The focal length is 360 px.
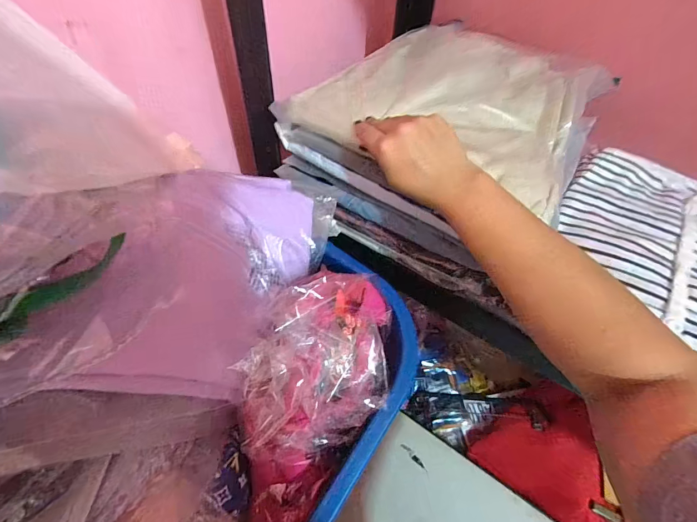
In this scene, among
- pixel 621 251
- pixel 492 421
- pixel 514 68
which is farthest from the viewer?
pixel 492 421

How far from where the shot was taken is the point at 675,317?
0.33m

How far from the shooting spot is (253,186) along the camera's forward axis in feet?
1.15

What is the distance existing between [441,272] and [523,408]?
0.74 metres

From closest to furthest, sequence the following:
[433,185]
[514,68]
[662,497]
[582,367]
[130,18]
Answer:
[662,497]
[582,367]
[433,185]
[130,18]
[514,68]

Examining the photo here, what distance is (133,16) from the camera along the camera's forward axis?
0.44 meters

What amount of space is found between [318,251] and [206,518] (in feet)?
0.74

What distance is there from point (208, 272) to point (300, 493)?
188 millimetres

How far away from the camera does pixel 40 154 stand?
0.12 meters

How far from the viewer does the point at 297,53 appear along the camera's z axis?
69.9 cm

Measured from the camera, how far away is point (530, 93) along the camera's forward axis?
18.33 inches

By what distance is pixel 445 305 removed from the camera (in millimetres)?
1158

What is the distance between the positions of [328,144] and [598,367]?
33.2 cm

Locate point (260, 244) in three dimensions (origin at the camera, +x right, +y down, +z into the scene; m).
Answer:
(-0.083, -0.015, 0.336)

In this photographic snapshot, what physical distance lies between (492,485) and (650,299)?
1.075 feet

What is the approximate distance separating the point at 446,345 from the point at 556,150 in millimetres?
820

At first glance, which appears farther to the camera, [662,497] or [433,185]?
[433,185]

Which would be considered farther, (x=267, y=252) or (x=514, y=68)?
(x=514, y=68)

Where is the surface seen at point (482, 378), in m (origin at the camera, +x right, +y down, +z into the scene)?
(0.413, 0.362, 1.102)

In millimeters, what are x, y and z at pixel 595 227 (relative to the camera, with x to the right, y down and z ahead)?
(289, -39, 419)

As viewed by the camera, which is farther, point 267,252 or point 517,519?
point 517,519

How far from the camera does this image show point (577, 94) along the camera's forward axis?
0.44m

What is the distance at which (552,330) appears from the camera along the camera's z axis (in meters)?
0.28
